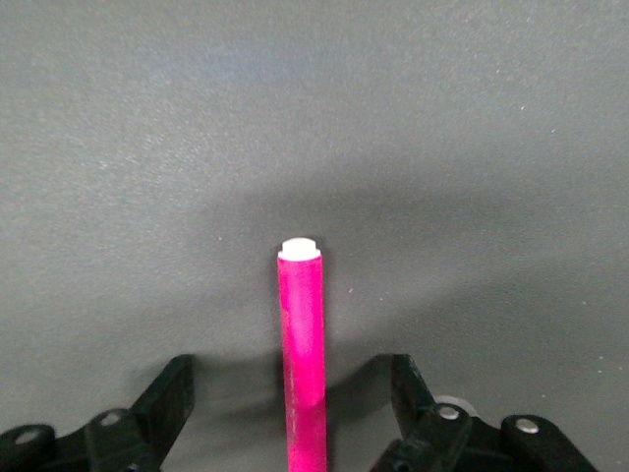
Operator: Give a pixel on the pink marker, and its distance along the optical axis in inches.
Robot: (302, 344), 5.5 inches
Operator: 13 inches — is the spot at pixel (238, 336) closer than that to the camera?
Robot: Yes.
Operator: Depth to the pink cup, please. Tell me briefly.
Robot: I can't spot any pink cup.
